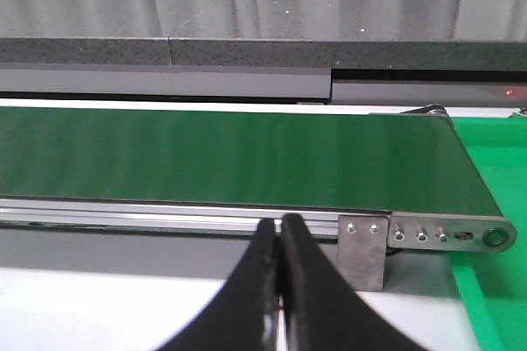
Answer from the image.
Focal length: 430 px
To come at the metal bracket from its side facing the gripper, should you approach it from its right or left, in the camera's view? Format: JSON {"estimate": "left"}
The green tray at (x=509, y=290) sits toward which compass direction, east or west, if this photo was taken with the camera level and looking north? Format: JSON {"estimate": "east"}
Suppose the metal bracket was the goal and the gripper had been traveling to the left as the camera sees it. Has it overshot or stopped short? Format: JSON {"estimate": "overshot"}
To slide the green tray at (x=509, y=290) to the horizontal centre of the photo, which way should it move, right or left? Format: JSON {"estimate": "left"}
